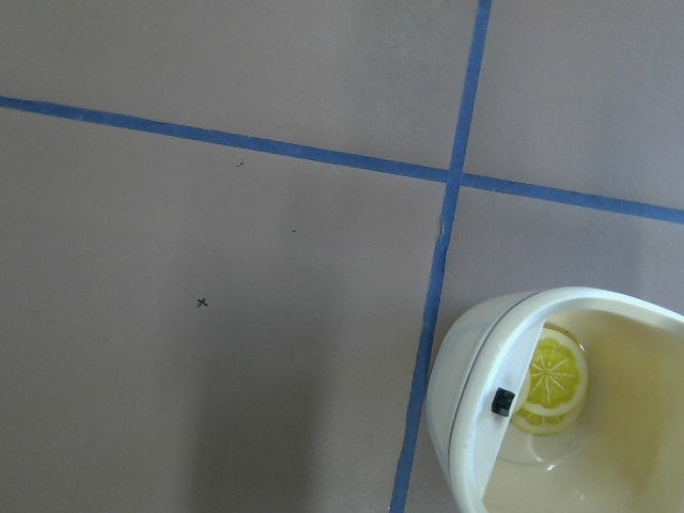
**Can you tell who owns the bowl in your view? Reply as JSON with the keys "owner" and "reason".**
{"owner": null, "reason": "I can't tell who owns it from the photo."}

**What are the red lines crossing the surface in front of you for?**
The lines crossing the surface are blue, not red, and I can't tell what they're for.

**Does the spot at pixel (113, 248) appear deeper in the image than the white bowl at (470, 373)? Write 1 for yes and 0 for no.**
1

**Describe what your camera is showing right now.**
I see a grey surface with crossing blue lines and a few small dark marks, and at the lower right a white bowl with a black square on its rim and what looks like yellow lemon slices inside.

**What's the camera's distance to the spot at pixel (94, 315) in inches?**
I'd estimate 14.5 inches.

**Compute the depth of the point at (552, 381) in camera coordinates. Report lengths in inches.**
Its depth is about 13.8 inches.

